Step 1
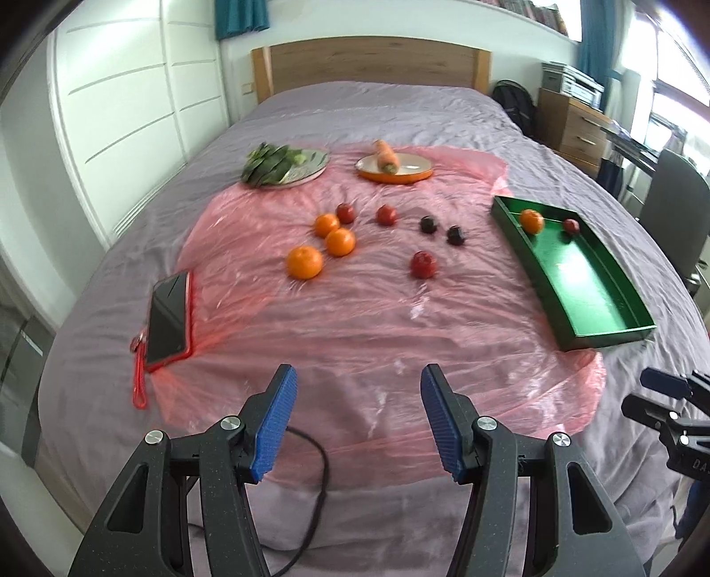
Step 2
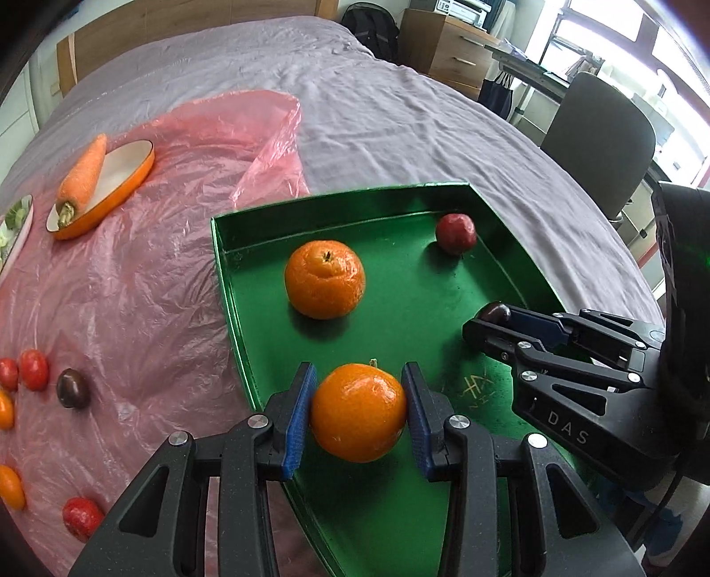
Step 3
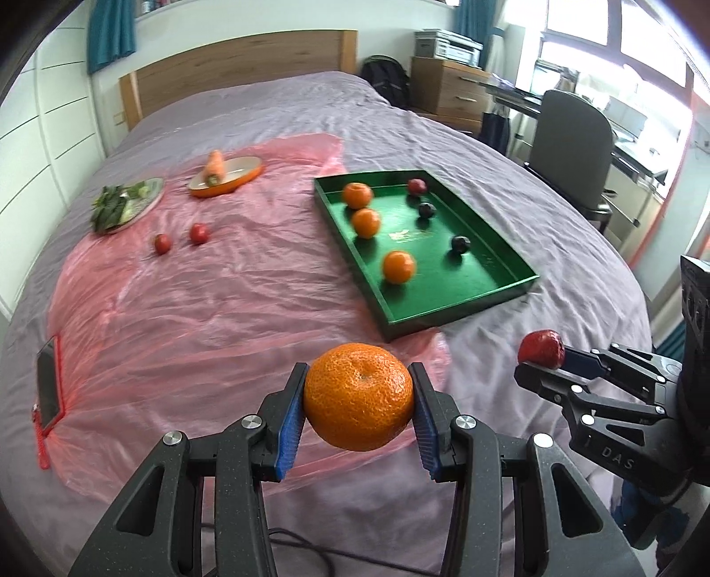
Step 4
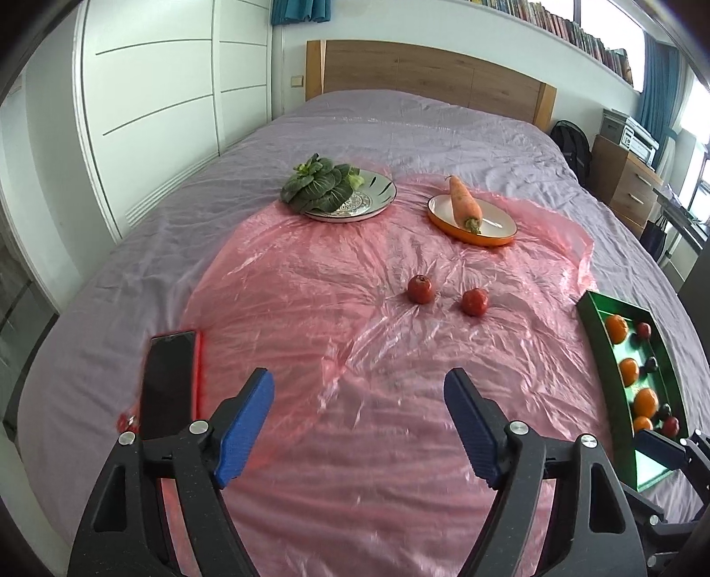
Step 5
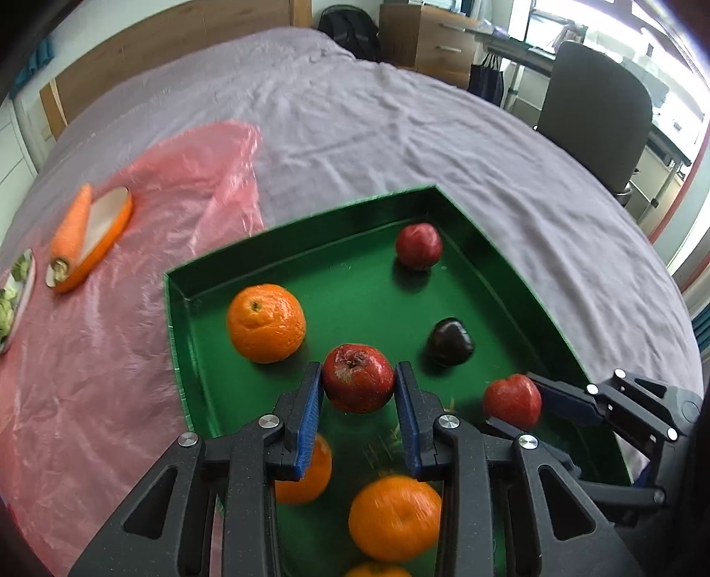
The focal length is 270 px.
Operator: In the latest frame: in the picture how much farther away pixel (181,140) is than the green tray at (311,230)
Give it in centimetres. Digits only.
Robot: 4.6
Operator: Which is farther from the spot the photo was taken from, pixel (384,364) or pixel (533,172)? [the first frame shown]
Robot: pixel (533,172)
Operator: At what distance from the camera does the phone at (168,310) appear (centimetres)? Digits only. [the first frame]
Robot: 31.3
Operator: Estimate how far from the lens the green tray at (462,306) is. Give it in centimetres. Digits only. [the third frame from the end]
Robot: 26.5
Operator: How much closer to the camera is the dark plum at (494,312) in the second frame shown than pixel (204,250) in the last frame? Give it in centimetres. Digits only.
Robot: 3.3
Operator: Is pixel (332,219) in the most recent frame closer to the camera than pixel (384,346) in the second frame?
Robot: Nope.
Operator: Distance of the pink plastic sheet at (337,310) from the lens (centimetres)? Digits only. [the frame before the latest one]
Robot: 28.6
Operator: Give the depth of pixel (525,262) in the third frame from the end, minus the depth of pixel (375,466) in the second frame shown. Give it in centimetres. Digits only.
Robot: 18.7
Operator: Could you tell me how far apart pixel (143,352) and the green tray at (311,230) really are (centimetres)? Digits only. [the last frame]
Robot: 15.2
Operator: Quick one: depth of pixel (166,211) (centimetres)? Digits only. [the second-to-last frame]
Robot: 43.2
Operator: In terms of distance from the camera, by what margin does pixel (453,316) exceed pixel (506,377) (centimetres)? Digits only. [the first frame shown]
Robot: 5.2
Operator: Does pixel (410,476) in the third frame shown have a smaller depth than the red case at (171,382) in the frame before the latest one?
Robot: Yep.
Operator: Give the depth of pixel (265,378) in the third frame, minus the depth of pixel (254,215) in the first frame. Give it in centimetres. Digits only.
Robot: -18.4
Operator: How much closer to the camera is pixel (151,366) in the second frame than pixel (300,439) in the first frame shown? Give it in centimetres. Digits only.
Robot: 9.1
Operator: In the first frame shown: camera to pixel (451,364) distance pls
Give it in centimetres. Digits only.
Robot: 24.7
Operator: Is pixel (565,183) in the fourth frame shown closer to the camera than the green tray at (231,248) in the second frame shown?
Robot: Nope.
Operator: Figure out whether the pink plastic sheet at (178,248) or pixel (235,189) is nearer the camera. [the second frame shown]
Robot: pink plastic sheet at (178,248)
